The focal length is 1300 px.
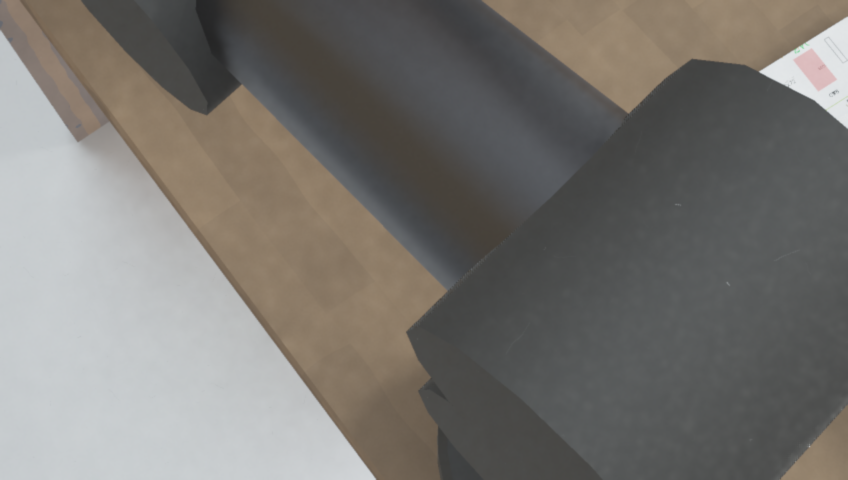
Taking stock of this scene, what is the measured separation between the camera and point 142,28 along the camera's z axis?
19.34 inches

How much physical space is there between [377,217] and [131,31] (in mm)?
157

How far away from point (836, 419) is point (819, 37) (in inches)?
7.17

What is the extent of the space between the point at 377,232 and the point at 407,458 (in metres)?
0.109

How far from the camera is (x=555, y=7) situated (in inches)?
26.05

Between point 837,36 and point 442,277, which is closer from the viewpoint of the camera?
point 442,277

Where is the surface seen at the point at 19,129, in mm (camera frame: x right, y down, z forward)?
(-416, -114, 1339)

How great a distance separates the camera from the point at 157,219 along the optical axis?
1311 mm

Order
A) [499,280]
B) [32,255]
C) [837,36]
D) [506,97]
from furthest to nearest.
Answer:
[32,255] → [837,36] → [506,97] → [499,280]

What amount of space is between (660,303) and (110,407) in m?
1.009

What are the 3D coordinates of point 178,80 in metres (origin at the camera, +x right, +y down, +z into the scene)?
(-0.097, -0.063, 0.514)

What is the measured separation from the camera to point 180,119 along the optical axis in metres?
0.643

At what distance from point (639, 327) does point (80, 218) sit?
1.068 metres

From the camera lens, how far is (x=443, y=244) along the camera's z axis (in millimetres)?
385

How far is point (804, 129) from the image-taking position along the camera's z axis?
1.106 ft

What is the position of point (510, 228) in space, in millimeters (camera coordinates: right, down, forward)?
(24, -3, 365)

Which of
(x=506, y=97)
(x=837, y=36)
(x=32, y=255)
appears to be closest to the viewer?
(x=506, y=97)

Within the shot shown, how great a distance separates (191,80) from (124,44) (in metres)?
0.072

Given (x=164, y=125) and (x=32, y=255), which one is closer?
(x=164, y=125)

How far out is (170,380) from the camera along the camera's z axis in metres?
1.262

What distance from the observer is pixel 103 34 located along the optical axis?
65.6cm

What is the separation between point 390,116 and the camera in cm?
39.9
